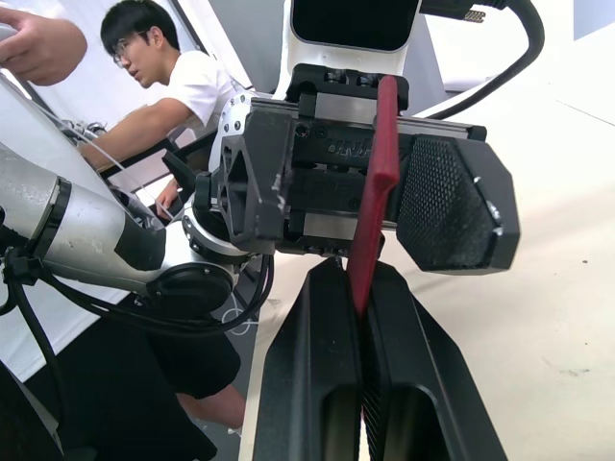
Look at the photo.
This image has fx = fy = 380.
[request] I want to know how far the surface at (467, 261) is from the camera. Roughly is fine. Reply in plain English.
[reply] I'd say 3 inches.
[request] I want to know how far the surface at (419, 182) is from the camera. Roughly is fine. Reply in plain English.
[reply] I'd say 4 inches.
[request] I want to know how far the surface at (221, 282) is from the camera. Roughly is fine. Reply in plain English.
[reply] I'd say 12 inches.
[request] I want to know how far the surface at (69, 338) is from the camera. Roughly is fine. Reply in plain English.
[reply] I'd say 21 inches.
